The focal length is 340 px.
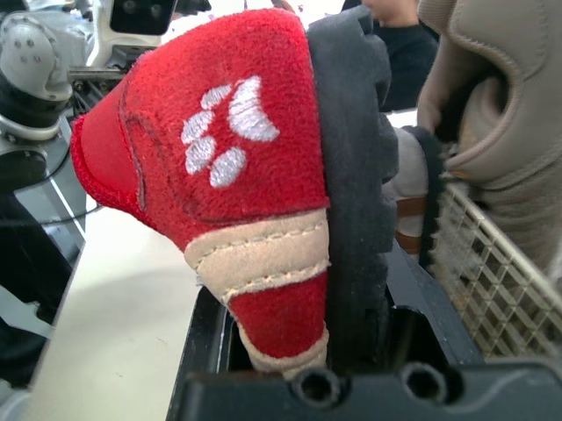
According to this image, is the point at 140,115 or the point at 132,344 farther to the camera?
the point at 132,344

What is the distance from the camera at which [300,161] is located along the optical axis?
55 mm

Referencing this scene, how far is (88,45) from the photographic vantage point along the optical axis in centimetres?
24.5

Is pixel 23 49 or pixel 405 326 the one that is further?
pixel 23 49

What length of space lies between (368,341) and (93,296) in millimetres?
400

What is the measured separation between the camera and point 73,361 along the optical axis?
323mm

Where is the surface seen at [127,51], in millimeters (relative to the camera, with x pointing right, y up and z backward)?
(-101, 104, -225)

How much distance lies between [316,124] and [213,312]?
0.04 m

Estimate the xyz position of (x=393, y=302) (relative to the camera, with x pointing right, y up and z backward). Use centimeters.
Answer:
(2.1, -1.7, -6.4)

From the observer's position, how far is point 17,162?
1.078 ft

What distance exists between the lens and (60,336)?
0.35m

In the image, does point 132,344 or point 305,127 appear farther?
point 132,344

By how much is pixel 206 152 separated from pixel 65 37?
0.28 m

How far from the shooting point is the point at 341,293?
0.06m

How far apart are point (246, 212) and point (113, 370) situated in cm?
32.9

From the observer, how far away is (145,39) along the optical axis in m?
0.23

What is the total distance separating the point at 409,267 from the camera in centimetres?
7.2

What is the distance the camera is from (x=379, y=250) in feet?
0.19

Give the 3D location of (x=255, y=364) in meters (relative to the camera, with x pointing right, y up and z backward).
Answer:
(-0.004, -0.027, -0.060)

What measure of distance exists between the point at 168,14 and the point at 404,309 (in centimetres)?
24.4
